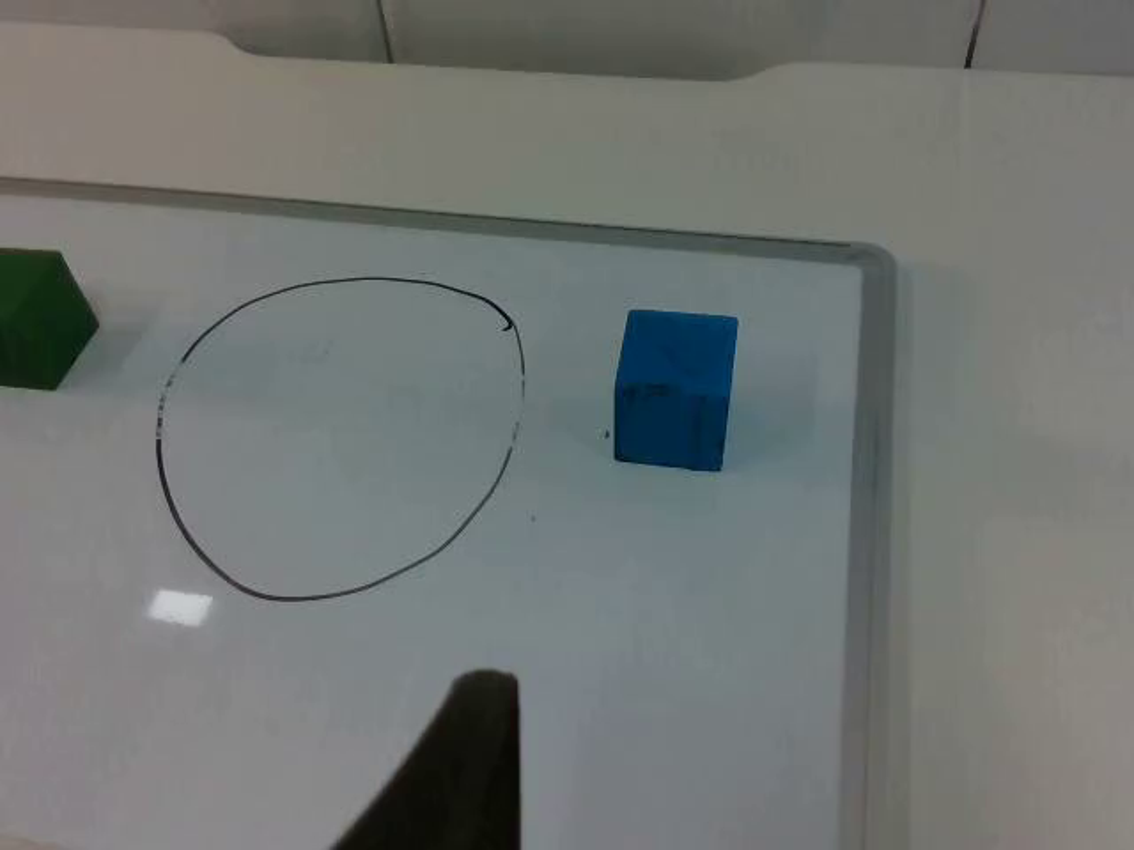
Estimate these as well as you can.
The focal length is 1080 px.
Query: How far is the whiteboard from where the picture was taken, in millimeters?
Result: approx. 493 millimetres
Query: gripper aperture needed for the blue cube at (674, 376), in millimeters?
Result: approx. 46 millimetres
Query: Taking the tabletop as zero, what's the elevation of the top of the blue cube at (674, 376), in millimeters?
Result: approx. 57 millimetres
